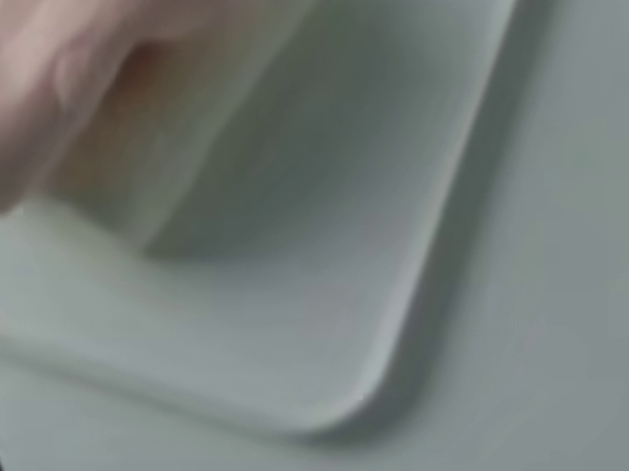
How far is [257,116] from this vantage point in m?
0.459

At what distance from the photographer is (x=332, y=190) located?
17.64 inches

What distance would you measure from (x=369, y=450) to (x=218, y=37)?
15.7 cm

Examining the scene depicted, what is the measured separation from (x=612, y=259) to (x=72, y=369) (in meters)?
0.200

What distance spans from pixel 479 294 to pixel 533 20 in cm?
11.7

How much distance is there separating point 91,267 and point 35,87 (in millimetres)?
84

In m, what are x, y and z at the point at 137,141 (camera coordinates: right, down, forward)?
(-0.061, -0.033, 0.418)

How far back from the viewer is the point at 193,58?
42.2 centimetres

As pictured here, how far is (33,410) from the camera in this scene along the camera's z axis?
1.399 feet

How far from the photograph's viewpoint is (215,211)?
1.467ft

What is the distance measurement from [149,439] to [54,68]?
13.2 centimetres

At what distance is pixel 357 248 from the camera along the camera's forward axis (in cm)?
44.0

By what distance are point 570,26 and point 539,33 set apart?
0.013 metres

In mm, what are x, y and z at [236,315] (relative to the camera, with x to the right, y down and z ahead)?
(-28, 29, 434)

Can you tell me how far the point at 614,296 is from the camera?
428 millimetres

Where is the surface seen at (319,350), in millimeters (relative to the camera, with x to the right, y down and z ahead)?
(2, 41, 429)

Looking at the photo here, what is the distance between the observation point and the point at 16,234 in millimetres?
447

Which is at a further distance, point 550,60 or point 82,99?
point 550,60

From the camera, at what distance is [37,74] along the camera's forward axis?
38.4 centimetres
